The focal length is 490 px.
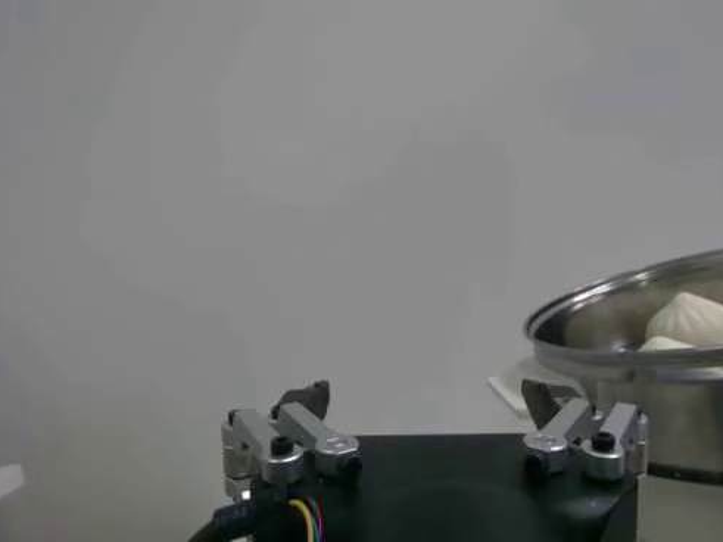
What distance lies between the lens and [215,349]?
0.671m

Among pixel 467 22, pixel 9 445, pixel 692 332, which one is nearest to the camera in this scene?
pixel 692 332

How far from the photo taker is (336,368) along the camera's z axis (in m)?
0.667

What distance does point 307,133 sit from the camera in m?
0.648

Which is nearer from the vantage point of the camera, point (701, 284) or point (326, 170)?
point (701, 284)

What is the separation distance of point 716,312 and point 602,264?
26.3cm

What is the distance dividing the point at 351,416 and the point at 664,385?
1.587 ft

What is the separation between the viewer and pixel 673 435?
24.5 centimetres

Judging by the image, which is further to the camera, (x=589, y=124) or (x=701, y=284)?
(x=589, y=124)

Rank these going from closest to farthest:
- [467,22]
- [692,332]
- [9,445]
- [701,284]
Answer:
[692,332] → [701,284] → [467,22] → [9,445]

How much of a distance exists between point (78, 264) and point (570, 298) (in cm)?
61.6

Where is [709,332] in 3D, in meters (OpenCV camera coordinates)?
(0.290, 0.051, 0.377)

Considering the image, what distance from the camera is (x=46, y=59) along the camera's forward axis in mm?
653

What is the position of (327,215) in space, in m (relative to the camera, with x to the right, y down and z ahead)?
(-0.044, -0.074, 0.654)

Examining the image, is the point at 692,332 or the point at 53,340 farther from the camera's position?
the point at 53,340

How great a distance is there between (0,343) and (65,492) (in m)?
0.220

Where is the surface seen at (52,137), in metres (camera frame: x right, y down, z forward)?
(-0.400, -0.173, 0.660)

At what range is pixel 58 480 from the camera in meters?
0.692

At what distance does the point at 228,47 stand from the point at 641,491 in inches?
25.81

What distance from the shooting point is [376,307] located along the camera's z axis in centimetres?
66.0

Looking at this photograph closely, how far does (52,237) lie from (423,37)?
55.6cm

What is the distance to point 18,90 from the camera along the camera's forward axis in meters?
0.657

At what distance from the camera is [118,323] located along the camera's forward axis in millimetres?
674
